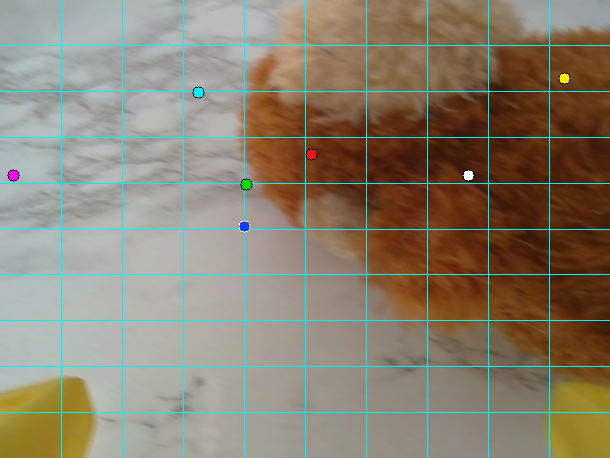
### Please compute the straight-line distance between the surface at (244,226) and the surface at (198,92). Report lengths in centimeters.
10.3 cm

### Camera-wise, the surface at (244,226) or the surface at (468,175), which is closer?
The surface at (468,175)

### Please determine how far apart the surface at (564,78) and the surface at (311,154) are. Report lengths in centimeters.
7.0 cm

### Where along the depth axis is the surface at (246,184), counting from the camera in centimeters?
21.5 cm

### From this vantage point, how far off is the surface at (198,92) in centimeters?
26.0 cm

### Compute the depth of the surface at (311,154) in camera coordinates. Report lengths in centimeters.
13.7 cm

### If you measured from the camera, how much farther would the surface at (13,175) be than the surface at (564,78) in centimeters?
11.1 cm

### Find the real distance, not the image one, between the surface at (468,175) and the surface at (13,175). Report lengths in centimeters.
21.6 cm

